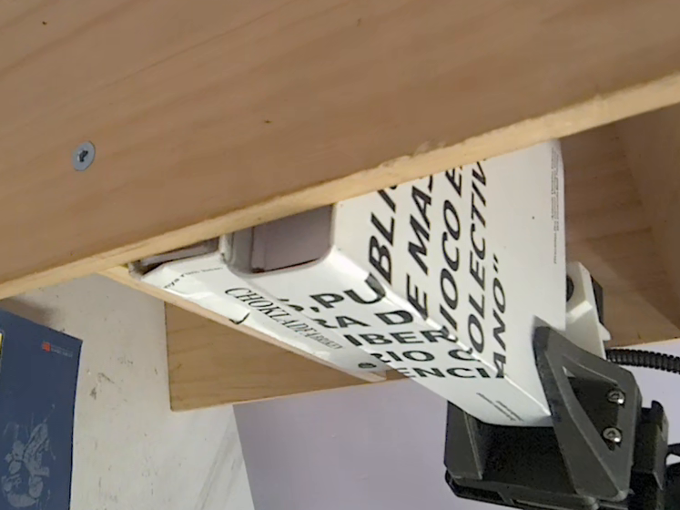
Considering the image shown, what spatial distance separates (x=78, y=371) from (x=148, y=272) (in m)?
0.276

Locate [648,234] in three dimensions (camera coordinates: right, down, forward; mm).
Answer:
(209, -14, 513)

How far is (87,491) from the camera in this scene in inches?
17.80

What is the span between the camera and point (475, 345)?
253 millimetres

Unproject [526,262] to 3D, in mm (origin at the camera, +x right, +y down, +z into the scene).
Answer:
(79, 3, 310)

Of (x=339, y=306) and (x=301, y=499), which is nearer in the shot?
(x=339, y=306)

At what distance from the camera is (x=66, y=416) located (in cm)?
41.1

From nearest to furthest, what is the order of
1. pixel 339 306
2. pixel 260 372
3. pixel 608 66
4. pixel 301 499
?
pixel 608 66
pixel 339 306
pixel 260 372
pixel 301 499

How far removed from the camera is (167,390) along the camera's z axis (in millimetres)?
595

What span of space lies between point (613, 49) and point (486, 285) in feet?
0.398

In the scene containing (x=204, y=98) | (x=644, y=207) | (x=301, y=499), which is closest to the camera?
(x=204, y=98)

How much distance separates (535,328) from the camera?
313 mm

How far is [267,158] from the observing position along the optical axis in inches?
6.96

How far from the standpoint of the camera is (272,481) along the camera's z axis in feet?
2.620

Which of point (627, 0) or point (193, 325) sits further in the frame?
point (193, 325)

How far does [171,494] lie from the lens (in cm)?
56.5

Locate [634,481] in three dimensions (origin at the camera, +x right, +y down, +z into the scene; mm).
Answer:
(140, 106, 360)

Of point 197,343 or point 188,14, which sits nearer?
point 188,14

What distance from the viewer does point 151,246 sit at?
0.614 ft

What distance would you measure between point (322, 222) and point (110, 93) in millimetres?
88

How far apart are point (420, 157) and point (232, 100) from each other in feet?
0.192

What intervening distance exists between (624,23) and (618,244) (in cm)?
38.6

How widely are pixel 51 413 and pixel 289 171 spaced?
31.7cm
